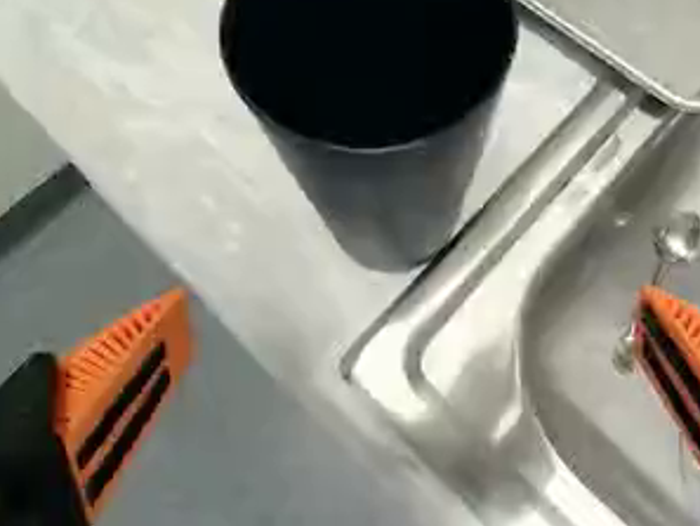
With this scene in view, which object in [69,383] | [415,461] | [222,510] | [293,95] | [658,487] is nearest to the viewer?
[69,383]

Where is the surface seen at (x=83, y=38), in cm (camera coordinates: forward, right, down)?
(37.4, -17.6, -14.9)

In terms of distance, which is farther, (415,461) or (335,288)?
(335,288)

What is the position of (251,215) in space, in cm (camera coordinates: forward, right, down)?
(32.9, -5.6, -2.8)

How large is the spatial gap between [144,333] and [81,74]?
0.27m

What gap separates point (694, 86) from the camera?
0.999 feet

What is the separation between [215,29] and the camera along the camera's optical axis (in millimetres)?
364

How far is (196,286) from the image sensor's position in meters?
0.33

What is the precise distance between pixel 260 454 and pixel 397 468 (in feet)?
2.86

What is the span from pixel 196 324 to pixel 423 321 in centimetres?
94.3

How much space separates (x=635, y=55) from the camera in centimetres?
31.9

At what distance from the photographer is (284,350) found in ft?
1.02

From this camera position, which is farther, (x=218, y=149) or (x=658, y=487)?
(x=658, y=487)

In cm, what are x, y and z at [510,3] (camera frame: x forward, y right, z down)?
(15.6, 4.8, -7.8)

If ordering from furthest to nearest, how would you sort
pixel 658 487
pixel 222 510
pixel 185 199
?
1. pixel 222 510
2. pixel 658 487
3. pixel 185 199

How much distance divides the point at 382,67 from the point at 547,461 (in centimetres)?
20.2

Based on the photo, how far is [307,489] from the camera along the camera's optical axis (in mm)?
1086

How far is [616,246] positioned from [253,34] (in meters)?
0.42

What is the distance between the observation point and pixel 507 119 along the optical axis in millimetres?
325

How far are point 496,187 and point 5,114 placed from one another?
1.04 m

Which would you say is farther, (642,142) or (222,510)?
(222,510)

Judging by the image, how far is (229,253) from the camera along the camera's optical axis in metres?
0.33

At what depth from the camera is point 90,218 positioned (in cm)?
125.9
